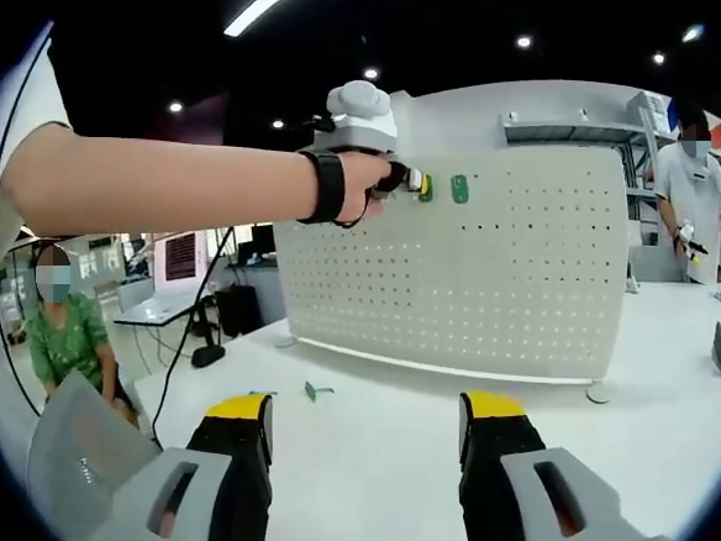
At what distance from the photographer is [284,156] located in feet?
0.580

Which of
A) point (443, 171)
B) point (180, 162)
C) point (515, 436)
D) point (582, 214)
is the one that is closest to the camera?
point (515, 436)

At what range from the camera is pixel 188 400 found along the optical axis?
372 mm

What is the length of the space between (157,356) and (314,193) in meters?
3.040

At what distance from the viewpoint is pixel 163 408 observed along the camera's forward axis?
1.102 ft

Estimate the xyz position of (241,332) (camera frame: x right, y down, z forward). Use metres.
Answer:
(-1.272, 0.659, 2.528)

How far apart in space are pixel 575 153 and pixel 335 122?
0.329m

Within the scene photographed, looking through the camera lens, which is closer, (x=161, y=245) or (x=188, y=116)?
(x=188, y=116)

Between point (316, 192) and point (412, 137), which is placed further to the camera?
point (412, 137)

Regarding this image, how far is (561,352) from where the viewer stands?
30.9 cm

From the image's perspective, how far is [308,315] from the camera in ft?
1.996

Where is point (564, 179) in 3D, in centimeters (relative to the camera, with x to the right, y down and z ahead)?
(28.5, -12.9, 26.7)

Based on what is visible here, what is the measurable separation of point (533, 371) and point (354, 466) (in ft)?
1.036

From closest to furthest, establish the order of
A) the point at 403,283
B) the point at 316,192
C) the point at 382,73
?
the point at 316,192
the point at 403,283
the point at 382,73

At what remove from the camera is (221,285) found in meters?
2.976

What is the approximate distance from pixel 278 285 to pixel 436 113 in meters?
2.518

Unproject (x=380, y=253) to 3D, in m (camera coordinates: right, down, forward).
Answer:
(0.036, -0.029, 0.462)

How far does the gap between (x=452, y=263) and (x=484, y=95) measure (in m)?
2.844

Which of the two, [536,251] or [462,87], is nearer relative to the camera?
[536,251]

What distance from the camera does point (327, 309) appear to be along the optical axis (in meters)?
0.565

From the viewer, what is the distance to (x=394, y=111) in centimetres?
256.0

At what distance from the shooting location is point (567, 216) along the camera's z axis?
0.906ft

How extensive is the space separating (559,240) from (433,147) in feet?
8.861
